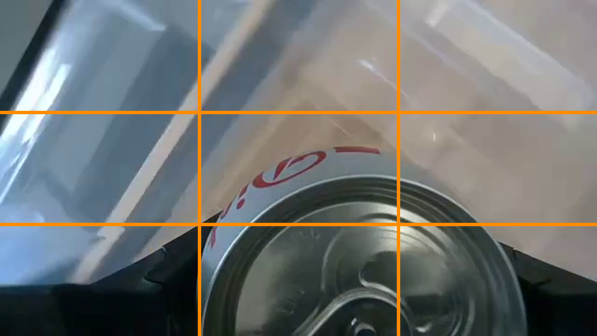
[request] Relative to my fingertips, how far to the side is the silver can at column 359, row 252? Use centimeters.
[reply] Right 0.3 cm.
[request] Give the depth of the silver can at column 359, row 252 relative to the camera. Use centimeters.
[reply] About 6.9 cm.
